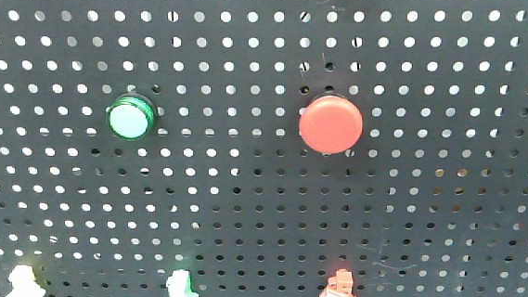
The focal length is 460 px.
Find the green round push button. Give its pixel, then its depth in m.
(128, 117), 0.287 m
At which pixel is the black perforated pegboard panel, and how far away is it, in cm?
(455, 209), 33.5 cm
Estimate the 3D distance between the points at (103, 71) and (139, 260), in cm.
15.9
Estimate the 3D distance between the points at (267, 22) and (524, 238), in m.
0.252
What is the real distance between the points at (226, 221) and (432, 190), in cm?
15.2
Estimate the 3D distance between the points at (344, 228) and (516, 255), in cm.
13.6
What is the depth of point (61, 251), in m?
0.359
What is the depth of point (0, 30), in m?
0.278
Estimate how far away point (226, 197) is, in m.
0.329
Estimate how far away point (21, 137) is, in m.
0.312
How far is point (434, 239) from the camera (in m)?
0.348
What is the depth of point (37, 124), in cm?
30.6
